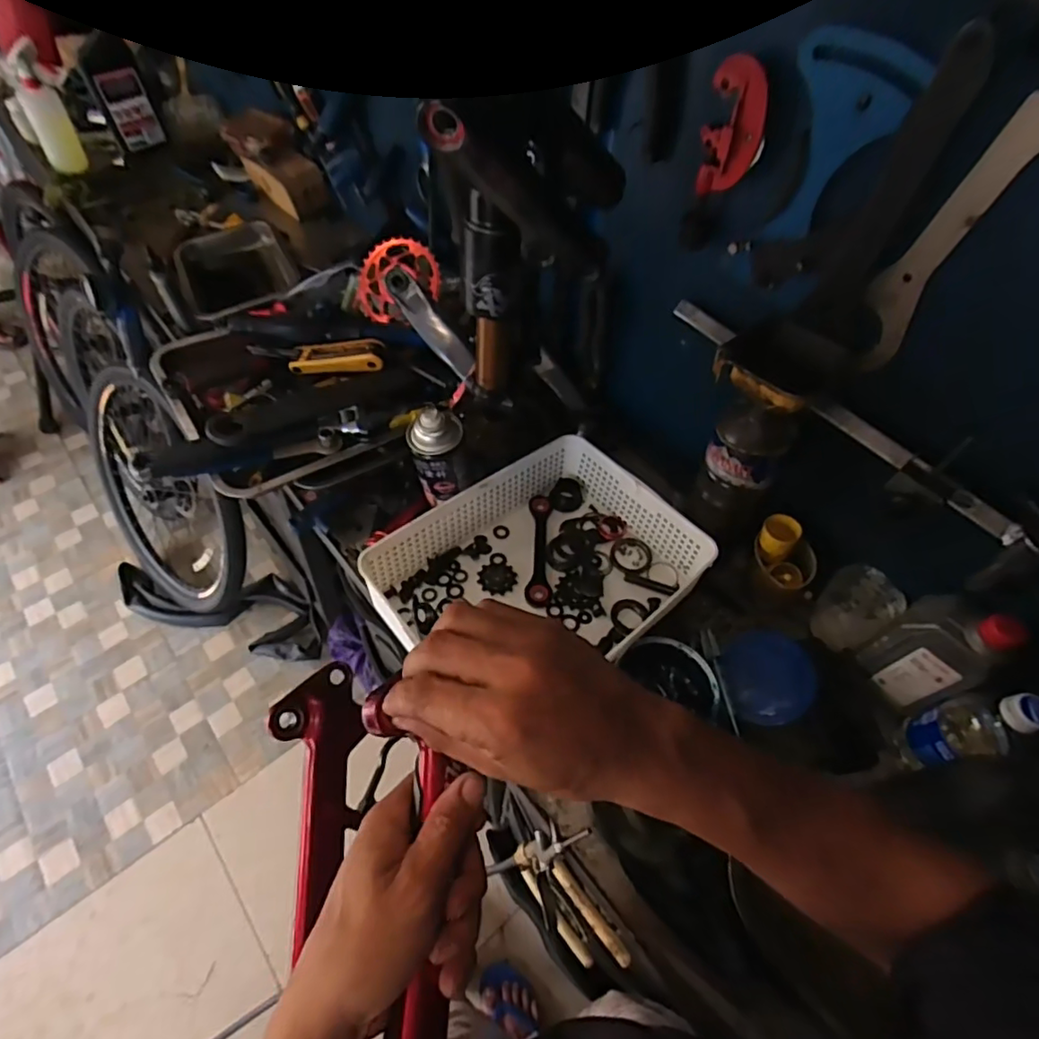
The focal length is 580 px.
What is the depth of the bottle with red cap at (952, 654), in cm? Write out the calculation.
Opposite edges: (893, 708), (1005, 614)
Real size: about 14.5 cm
Apparent size = sqrt((1005 - 893)^2 + (708 - 614)^2) = 146 px
Depth = focal length * real size / apparent size = 580 * 14.5 / 146 = 57.6 cm
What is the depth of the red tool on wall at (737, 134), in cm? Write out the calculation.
Opposite edges: (741, 53), (726, 191)
Real size: about 11.6 cm
Apparent size = sqrt((741 - 726)^2 + (191 - 53)^2) = 139 px
Depth = focal length * real size / apparent size = 580 * 11.6 / 139 = 48.4 cm
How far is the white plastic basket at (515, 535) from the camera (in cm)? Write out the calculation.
Opposite edges: (358, 558), (718, 555)
Real size: about 40.8 cm
Apparent size = sqrt((718 - 358)^2 + (558 - 555)^2) = 360 px
Depth = focal length * real size / apparent size = 580 * 40.8 / 360 = 65.7 cm
